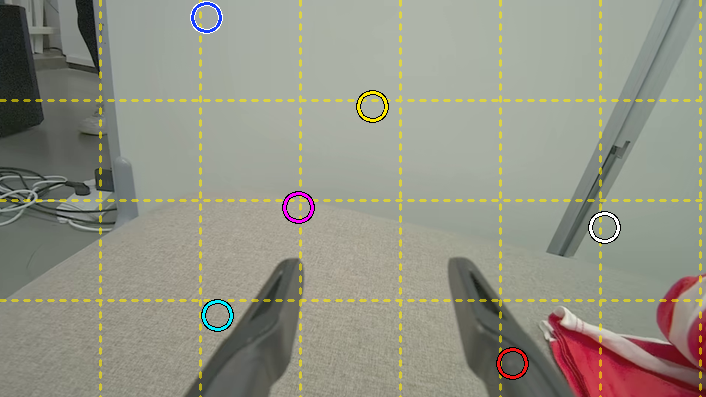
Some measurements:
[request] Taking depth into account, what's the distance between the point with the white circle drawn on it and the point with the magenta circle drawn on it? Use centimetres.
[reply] Approximately 66.1 cm
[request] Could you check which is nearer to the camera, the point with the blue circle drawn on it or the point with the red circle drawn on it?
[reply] The point with the red circle drawn on it
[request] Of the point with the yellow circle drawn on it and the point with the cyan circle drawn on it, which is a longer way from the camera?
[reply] The point with the yellow circle drawn on it
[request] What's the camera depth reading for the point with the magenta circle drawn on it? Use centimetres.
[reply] Approximately 49.6 cm
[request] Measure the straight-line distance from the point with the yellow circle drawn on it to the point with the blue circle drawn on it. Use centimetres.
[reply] Approximately 34.2 cm
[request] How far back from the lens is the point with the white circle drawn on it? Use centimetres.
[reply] Approximately 73.4 cm
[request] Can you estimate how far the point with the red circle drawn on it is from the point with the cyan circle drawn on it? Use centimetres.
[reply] Approximately 25.0 cm
